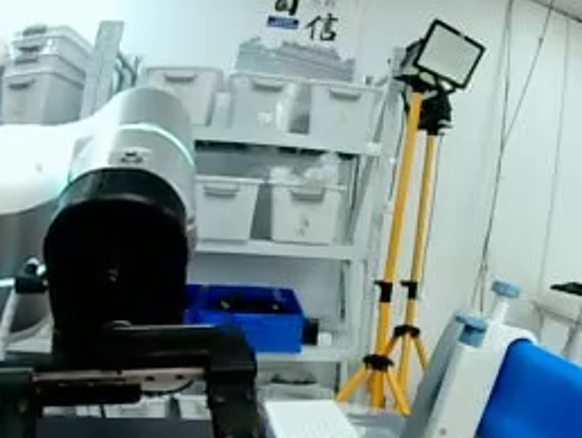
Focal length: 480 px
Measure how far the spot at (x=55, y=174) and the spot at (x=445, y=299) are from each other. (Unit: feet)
8.0 feet
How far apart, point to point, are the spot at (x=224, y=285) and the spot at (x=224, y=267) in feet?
0.3 feet
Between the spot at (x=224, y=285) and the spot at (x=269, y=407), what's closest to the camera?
the spot at (x=269, y=407)
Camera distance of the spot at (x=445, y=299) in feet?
8.2 feet
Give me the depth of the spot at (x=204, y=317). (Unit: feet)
5.7 feet
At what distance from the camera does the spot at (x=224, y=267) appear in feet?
7.7 feet
